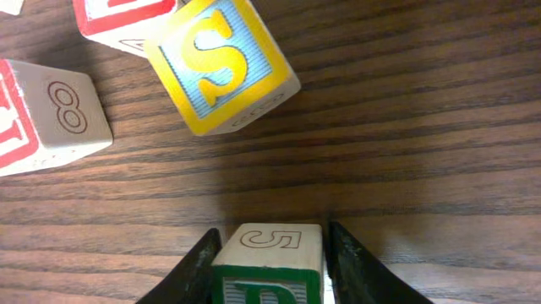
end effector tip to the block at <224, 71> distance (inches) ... 2.4
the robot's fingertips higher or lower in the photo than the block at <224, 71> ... lower
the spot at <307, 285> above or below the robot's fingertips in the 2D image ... below
